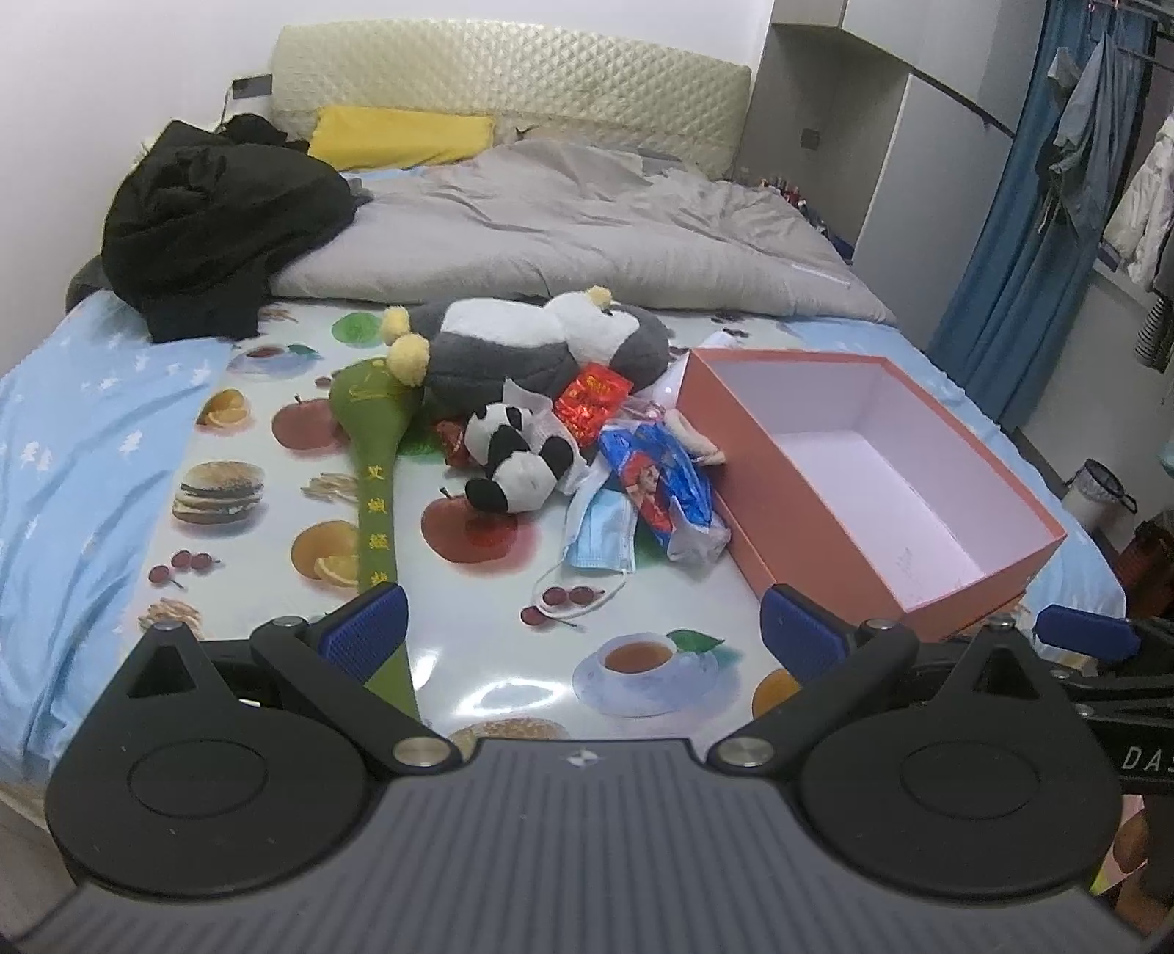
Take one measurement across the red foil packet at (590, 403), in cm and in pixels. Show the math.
Real size ~ 5.4 cm
Opposite edges: (568, 386), (610, 418)
Size in the image = sqrt((610 - 568)**2 + (418 - 386)**2) = 53 px
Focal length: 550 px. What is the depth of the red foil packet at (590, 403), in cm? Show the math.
Depth = focal length * real size / size in the image = 550 * 5.4 / 53 = 56.0 cm
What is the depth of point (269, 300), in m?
0.717
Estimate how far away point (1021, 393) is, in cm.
186.4
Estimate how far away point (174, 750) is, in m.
0.048
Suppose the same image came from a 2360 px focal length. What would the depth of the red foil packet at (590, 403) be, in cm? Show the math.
Depth = focal length * real size / size in the image = 2360 * 5.4 / 53 = 240.5 cm
